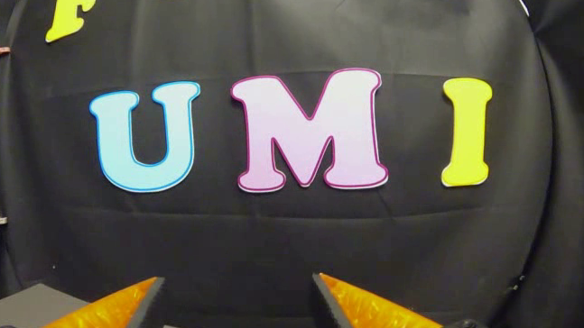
Where along the depth axis is the surface at x=23, y=68, counting from the camera? Report lengths in inches.

25.4 inches

How far would I have to move to get from the surface at x=23, y=68 to the surface at x=193, y=211 in a straight line? Report lengths in inches.

34.9 inches

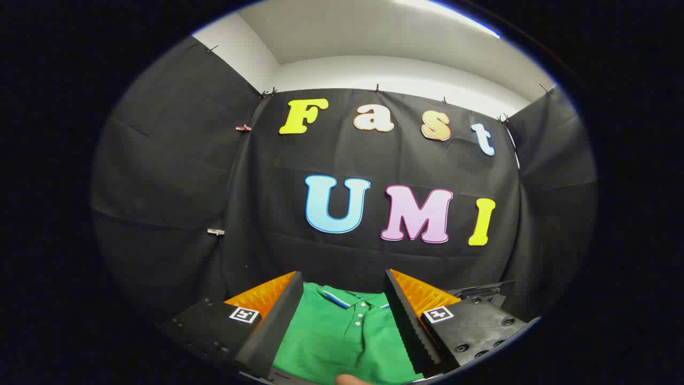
Where along the depth axis is the surface at x=343, y=176, counting from the camera? Report lengths in inches.

33.7 inches

How far would I have to move to get from the surface at x=343, y=176 to the surface at x=288, y=194 in a straight line? Report lengths in inches.

12.1 inches

